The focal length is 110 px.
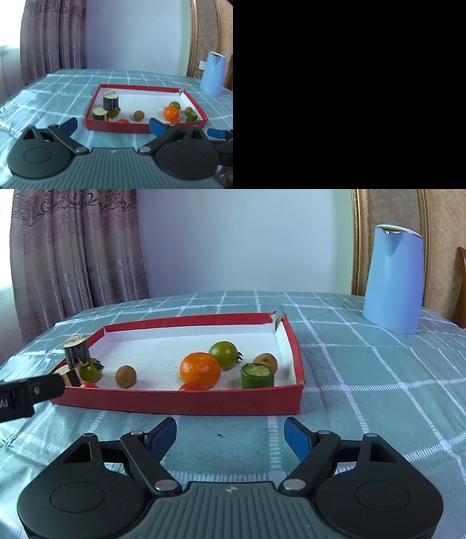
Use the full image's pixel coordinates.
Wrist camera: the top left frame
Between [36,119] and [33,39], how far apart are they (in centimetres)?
80.7

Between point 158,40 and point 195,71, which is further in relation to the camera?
point 158,40

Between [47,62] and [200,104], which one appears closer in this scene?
[200,104]

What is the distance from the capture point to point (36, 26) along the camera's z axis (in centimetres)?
60.8

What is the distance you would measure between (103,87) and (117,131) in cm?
19.3

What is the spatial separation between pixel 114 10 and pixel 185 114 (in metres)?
1.247

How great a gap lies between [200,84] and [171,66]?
0.621 meters

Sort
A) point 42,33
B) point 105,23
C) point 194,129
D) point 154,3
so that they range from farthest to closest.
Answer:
point 105,23 → point 154,3 → point 42,33 → point 194,129

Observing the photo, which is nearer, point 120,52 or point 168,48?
point 168,48

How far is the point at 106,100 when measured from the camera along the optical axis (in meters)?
0.229

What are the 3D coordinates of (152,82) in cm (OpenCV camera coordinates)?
(19.3, -4.6, 50.7)

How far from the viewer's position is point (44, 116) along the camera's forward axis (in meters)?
0.247

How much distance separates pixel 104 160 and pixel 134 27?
1231mm

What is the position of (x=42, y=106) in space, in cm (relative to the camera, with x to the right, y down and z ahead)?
(-22.1, 4.6, 28.5)

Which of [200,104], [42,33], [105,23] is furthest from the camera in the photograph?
[105,23]

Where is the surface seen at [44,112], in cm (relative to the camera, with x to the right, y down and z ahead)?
(-19.9, 5.8, 26.4)

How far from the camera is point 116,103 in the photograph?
0.237m

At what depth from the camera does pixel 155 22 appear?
910 millimetres

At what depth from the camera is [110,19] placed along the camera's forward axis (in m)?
1.050

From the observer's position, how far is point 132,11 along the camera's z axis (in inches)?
36.90

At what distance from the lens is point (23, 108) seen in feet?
0.861

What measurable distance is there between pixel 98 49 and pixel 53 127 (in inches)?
50.82

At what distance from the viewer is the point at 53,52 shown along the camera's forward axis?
795 mm
